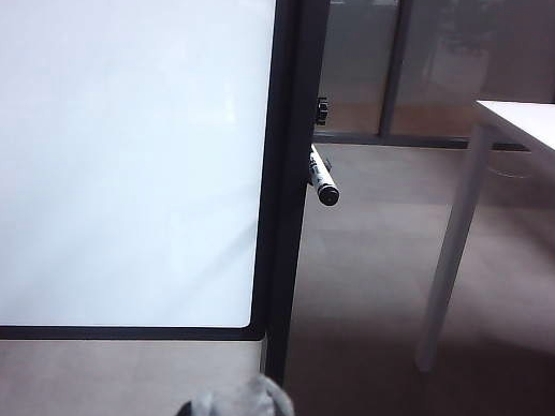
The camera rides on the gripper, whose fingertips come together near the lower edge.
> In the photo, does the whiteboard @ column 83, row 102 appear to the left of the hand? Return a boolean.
true
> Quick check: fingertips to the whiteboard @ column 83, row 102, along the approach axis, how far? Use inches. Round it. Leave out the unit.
12
